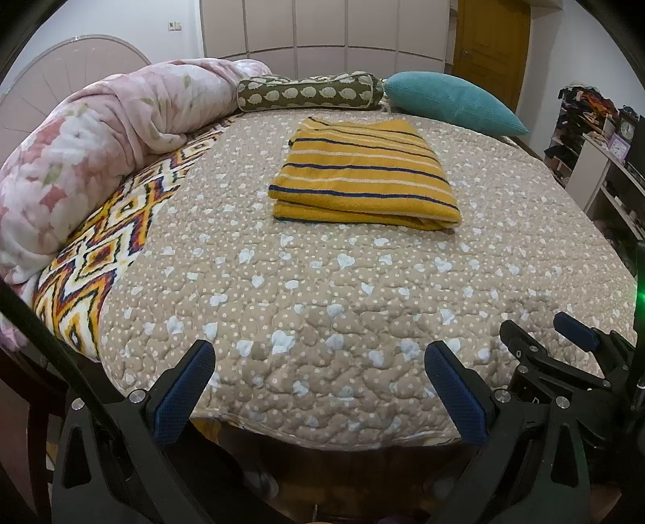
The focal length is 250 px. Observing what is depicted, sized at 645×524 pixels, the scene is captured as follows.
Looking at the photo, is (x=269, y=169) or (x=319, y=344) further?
(x=269, y=169)

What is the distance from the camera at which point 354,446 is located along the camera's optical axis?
14.3 centimetres

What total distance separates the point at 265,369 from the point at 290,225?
15.8 centimetres

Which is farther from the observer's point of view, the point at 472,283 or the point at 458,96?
the point at 458,96

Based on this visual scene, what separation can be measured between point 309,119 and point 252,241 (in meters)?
0.281

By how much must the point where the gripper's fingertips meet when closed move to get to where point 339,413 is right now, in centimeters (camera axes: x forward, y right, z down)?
(1.9, 1.3, 6.4)

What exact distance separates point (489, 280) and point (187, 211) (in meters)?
0.373

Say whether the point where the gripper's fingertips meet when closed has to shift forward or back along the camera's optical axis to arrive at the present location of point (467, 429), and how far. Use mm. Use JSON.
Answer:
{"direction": "back", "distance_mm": 69}

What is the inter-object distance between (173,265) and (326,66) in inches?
87.07

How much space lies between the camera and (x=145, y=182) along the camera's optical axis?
0.375 m

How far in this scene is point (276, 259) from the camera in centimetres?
23.0

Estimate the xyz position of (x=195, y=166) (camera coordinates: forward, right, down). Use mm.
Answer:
(381, -227, -187)

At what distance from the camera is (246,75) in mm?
630

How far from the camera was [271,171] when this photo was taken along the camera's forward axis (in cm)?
35.6

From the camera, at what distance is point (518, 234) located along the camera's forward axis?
254 mm

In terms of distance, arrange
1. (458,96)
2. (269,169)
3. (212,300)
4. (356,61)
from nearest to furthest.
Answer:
(212,300), (269,169), (458,96), (356,61)

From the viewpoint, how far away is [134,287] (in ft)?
0.640

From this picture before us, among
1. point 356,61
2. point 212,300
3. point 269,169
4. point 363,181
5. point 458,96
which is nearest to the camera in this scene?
point 212,300

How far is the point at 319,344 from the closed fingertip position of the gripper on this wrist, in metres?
0.046

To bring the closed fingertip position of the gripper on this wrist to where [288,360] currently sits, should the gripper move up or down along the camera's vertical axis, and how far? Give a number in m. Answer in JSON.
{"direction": "down", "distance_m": 0.029}

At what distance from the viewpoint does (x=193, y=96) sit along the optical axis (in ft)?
1.442

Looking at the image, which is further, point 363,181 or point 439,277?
point 363,181

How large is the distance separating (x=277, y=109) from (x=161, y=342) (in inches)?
27.38

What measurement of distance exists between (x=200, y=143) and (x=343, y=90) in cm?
38.7

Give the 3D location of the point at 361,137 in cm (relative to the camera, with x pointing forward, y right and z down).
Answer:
(30.0, 5.5, -18.0)

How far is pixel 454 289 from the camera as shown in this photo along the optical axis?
0.667 feet

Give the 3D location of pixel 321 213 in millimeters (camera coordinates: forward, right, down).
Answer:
(262, 1, -61)
